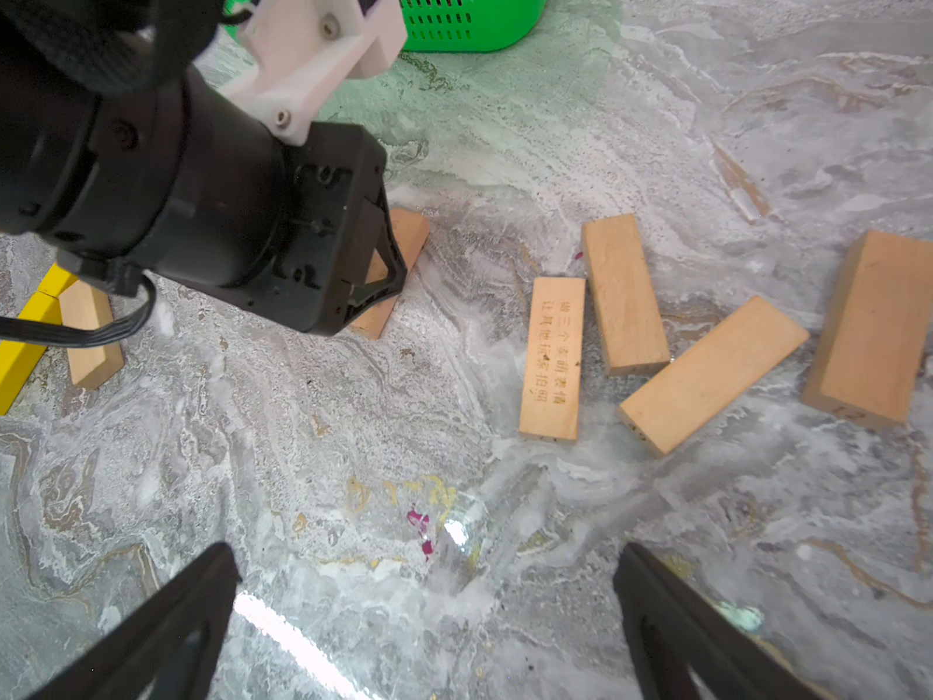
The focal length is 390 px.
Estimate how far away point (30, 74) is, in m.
0.07
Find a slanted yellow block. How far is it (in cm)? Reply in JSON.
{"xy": [10, 366], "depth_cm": 29.9}
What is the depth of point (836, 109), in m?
0.20
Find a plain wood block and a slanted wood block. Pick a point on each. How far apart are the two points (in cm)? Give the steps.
Plain wood block: pixel (756, 336), depth ~ 16.4 cm
Slanted wood block: pixel (550, 395), depth ~ 18.1 cm
Gap in the image plane ~ 8.4 cm
Depth gap = 18.1 - 16.4 = 1.7 cm
Total distance = sqrt(gap in the image plane**2 + depth gap**2) = sqrt(8.4**2 + 1.7**2) = 8.6 cm
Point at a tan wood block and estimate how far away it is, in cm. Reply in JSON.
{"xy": [410, 224], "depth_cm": 23.9}
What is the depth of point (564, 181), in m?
0.23
